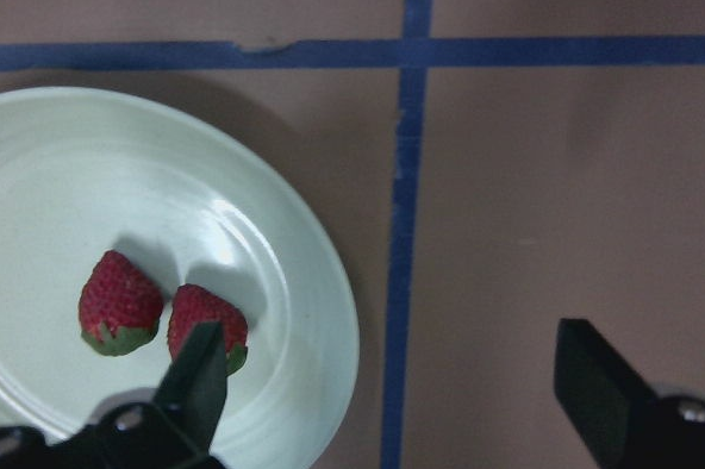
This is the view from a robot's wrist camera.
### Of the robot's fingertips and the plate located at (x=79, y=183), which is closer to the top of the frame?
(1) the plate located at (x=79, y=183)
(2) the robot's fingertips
(1) the plate located at (x=79, y=183)

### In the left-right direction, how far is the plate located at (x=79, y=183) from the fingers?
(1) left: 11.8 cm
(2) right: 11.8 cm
(1) left: 11.8 cm

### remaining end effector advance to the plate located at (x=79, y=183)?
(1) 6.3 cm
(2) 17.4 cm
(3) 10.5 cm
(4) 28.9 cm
(1) 6.3 cm

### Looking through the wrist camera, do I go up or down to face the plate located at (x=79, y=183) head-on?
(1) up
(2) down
(1) up

